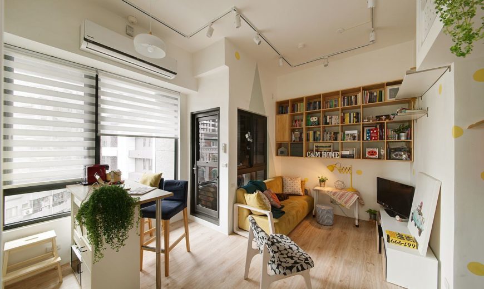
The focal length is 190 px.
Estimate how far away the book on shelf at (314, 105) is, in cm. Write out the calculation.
Edges: (306, 106), (320, 105)
Real span ≈ 31.0 cm
Span in pixels = √((320 - 306)² + (106 - 105)²) = 14 px
Distance from the camera = focal length · real span / span in pixels = 190 · 31.0 / 14 = 420.7 cm
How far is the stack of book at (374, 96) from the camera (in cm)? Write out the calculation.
Edges: (362, 97), (384, 95)
Real span ≈ 38.2 cm
Span in pixels = √((384 - 362)² + (97 - 95)²) = 22 px
Distance from the camera = focal length · real span / span in pixels = 190 · 38.2 / 22 = 329.9 cm
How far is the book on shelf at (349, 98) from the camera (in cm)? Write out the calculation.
Edges: (341, 101), (360, 98)
Real span ≈ 38.1 cm
Span in pixels = √((360 - 341)² + (101 - 98)²) = 19 px
Distance from the camera = focal length · real span / span in pixels = 190 · 38.1 / 19 = 381.0 cm
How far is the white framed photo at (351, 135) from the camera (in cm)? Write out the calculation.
Edges: (342, 134), (359, 134)
Real span ≈ 32.4 cm
Span in pixels = 359 - 342 = 17 px
Distance from the camera = focal length · real span / span in pixels = 190 · 32.4 / 17 = 362.1 cm
